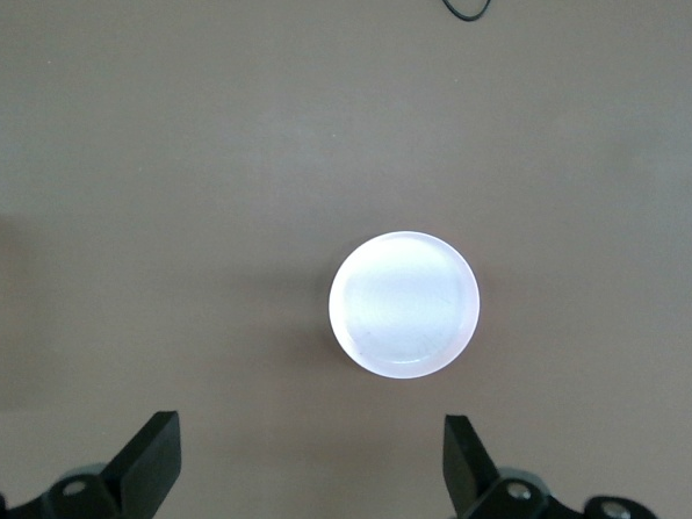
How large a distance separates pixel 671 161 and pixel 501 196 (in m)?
0.217

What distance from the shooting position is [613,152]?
21.77 inches

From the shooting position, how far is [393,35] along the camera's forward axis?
538mm

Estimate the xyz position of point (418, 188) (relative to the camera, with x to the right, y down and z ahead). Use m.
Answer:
(0.090, -0.087, 0.557)

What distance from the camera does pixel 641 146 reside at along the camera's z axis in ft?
1.811

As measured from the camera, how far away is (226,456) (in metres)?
0.595

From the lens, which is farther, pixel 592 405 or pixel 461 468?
pixel 592 405

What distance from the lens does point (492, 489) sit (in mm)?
108

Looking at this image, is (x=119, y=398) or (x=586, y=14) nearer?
(x=586, y=14)

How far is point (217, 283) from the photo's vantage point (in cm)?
56.9

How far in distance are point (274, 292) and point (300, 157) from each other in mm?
171

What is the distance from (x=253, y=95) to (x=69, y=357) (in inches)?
16.19

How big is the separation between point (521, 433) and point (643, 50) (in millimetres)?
503

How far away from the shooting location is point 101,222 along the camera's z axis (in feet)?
1.838

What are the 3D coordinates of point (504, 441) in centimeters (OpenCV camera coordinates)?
(21.1, 24.3, 59.4)

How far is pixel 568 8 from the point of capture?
535mm

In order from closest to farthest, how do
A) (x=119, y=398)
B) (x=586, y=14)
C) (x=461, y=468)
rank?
(x=461, y=468)
(x=586, y=14)
(x=119, y=398)

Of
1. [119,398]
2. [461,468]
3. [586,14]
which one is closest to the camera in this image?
[461,468]

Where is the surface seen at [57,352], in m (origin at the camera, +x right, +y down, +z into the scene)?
(-0.375, 0.121, 0.578)

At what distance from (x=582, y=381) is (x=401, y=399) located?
23.9 cm

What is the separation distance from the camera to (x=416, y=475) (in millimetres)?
599

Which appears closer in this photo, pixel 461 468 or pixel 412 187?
pixel 461 468

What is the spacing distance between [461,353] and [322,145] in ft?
1.042
